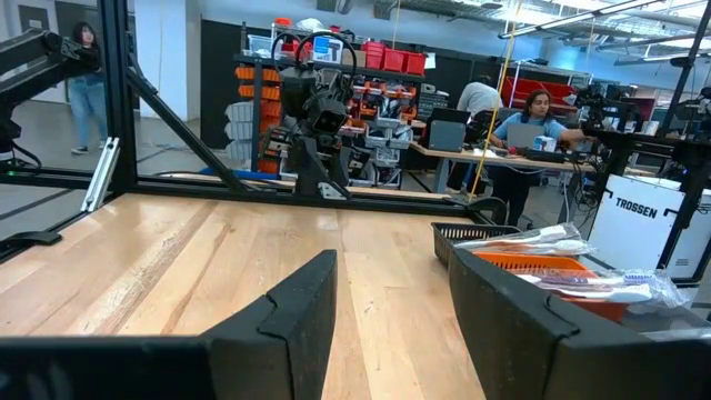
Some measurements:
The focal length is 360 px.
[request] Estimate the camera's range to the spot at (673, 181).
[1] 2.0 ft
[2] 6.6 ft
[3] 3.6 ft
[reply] 2
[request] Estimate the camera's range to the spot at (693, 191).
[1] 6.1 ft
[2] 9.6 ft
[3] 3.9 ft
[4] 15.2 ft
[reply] 1
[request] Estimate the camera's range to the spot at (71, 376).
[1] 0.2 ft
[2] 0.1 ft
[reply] 2
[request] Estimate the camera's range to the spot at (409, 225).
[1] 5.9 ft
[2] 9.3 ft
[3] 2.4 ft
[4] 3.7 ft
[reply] 3
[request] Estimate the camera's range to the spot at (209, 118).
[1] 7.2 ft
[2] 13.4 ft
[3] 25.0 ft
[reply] 2
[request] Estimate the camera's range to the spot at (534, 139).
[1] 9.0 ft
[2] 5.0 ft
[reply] 1
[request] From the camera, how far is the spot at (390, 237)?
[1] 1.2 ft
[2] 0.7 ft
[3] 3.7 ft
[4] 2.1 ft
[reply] 4
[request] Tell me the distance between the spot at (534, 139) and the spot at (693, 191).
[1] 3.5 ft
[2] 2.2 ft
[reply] 1
